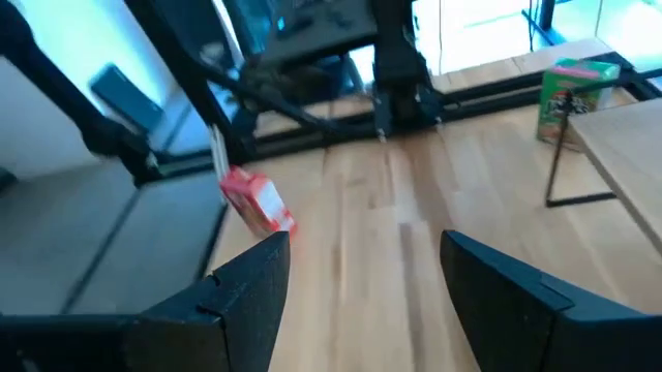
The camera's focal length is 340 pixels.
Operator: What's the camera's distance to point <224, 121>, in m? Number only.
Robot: 0.659
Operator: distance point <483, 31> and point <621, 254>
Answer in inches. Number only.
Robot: 100.0
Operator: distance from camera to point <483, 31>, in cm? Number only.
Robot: 247.4
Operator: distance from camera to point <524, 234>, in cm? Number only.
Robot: 43.8
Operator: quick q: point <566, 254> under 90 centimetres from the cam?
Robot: yes
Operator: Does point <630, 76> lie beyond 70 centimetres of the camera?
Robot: no
